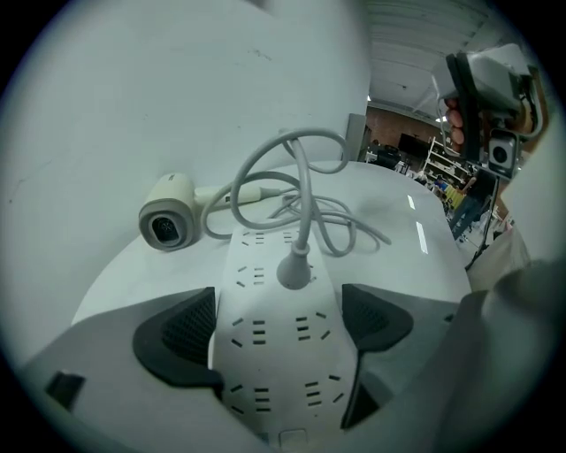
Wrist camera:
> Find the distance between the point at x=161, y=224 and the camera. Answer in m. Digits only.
0.121
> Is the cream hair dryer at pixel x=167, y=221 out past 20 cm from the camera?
no
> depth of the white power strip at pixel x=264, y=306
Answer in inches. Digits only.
2.9
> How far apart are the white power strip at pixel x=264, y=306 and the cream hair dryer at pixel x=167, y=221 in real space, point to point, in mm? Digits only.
142
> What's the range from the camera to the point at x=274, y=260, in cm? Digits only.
9.8
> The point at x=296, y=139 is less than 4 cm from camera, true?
no
